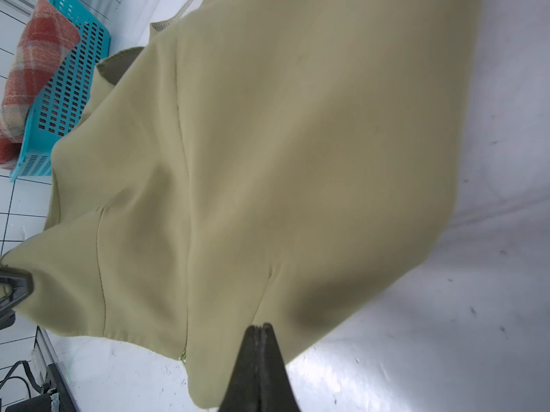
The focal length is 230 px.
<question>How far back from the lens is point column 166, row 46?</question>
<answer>Approximately 6.0 inches.</answer>
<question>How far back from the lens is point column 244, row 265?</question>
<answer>Approximately 5.6 inches.</answer>
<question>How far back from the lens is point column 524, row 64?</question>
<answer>Approximately 3.9 inches.</answer>
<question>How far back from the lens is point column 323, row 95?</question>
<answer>Approximately 4.3 inches.</answer>
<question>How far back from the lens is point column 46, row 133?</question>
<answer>Approximately 14.4 inches.</answer>
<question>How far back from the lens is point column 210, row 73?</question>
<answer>Approximately 5.4 inches.</answer>
